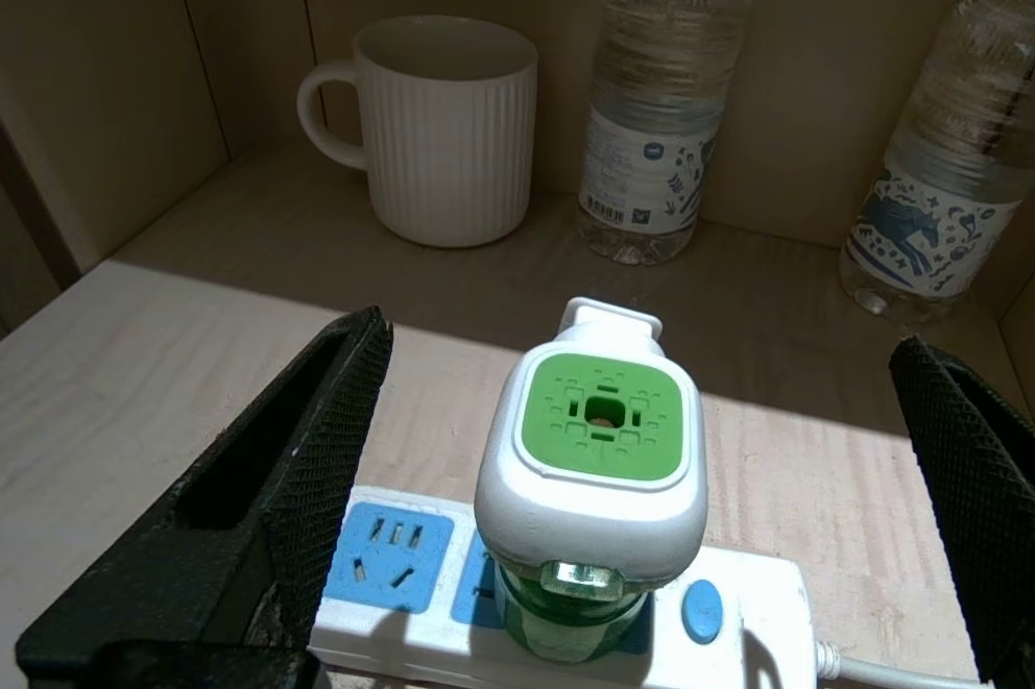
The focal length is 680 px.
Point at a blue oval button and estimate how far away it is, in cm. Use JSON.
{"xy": [702, 604], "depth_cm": 20.5}
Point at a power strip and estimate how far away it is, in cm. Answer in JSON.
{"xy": [405, 619], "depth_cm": 19.5}
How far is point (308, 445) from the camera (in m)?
0.084
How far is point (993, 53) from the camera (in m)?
0.275
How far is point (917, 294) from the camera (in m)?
0.356
